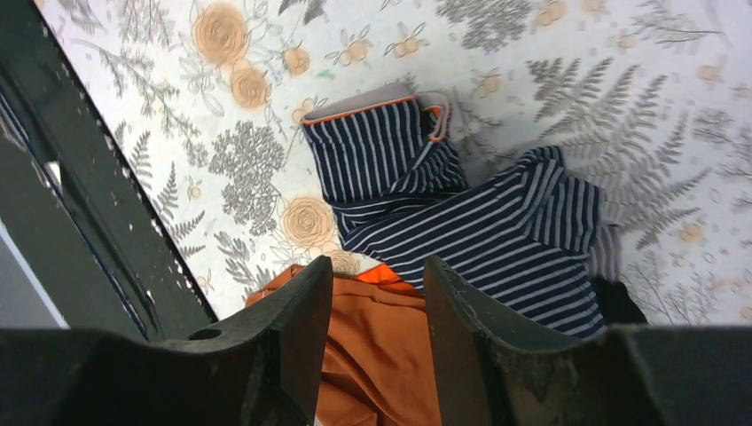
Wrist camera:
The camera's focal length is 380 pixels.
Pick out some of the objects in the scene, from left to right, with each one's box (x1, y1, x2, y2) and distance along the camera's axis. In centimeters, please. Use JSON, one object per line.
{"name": "orange cloth", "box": [247, 265, 441, 426], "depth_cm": 27.1}
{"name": "navy striped shirt", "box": [304, 95, 604, 337], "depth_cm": 25.7}

